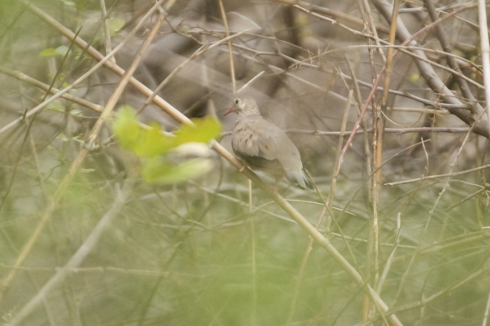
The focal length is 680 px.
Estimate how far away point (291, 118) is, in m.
1.46
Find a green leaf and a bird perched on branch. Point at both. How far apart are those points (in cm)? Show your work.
Green leaf: at (174, 170), depth ≈ 53.2 cm
Bird perched on branch: at (265, 144), depth ≈ 102.7 cm
Gap across the image ≈ 9.3 cm
Depth gap = 102.7 - 53.2 = 49.5 cm
Total distance = sqrt(gap across the image^2 + depth gap^2) = sqrt(9.3^2 + 49.5^2) = 50.4 cm
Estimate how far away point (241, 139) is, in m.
1.04
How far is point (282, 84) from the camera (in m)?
1.48
